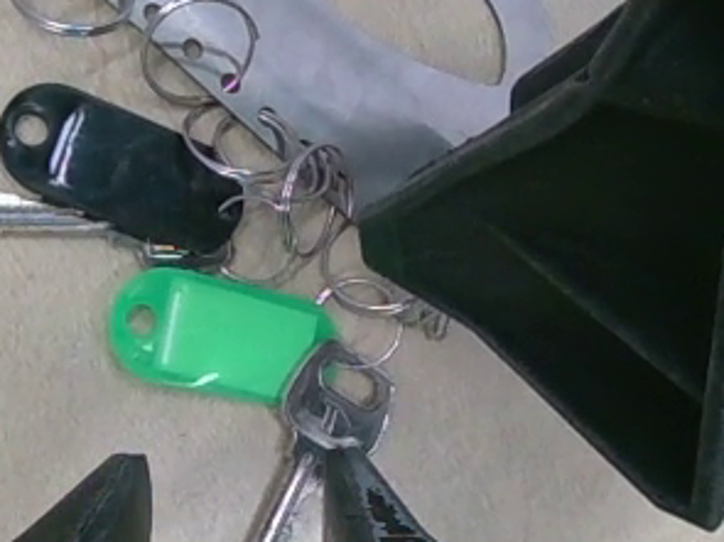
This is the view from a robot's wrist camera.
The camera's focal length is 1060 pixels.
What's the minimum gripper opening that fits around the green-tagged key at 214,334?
The real-world width of the green-tagged key at 214,334 is close to 0.8 in.

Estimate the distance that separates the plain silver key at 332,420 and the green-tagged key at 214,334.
The segment joining the plain silver key at 332,420 and the green-tagged key at 214,334 has a length of 1.3 in.

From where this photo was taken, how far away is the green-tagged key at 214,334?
The distance between the lens and the green-tagged key at 214,334 is 7.9 in.

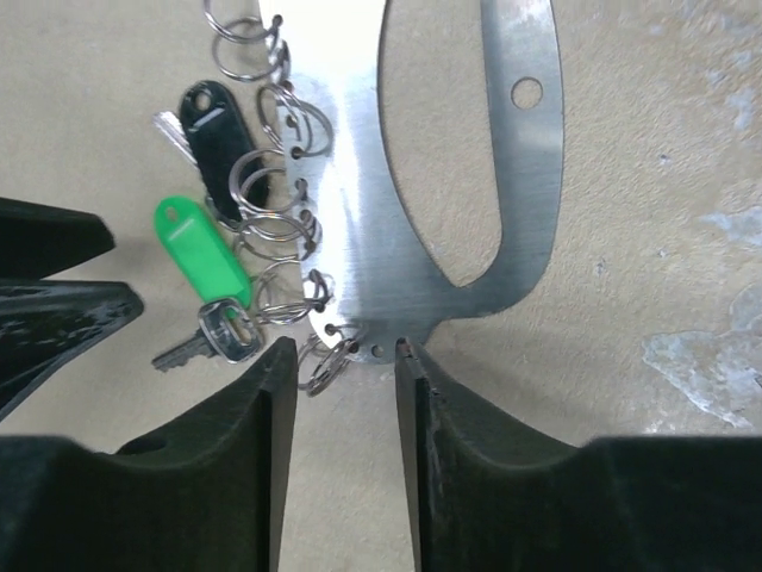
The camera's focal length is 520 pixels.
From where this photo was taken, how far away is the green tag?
The distance between the lens and the green tag is 7.1 in.

